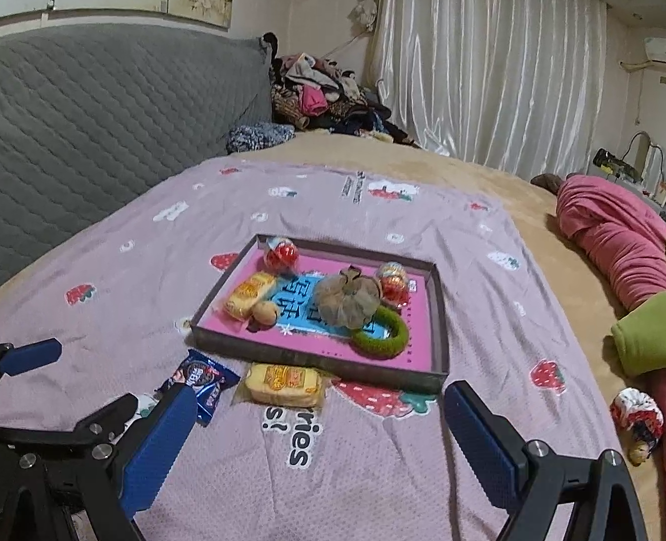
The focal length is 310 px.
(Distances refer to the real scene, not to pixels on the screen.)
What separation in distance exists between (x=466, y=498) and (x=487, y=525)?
0.037m

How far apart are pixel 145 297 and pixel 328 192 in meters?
0.500

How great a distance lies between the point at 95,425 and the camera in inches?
4.27

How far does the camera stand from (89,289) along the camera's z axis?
14.81 inches

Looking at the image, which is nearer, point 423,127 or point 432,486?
point 432,486

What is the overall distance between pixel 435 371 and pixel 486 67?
2.668 m

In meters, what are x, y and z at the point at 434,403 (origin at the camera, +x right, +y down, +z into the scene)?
(0.114, 0.144, 0.303)

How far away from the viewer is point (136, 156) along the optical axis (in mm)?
729

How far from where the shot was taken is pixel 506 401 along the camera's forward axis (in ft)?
0.961

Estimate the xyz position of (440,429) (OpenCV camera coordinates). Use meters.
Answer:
(0.113, 0.161, 0.272)

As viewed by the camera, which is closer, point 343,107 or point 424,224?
point 424,224

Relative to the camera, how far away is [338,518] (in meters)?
0.186

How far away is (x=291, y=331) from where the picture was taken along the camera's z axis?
0.376 meters

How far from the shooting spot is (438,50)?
1883 mm

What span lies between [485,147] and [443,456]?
267.7 centimetres

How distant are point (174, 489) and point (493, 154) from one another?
9.452 feet

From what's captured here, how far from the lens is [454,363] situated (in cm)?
34.7

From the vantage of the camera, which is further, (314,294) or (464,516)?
(314,294)

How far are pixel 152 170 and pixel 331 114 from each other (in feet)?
4.049

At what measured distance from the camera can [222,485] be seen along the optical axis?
0.663ft

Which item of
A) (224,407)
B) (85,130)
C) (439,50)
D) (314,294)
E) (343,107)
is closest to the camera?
(224,407)

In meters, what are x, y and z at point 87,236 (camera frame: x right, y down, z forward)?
(-0.520, -0.087, 0.500)

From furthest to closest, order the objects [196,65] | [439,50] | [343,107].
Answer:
[439,50], [343,107], [196,65]
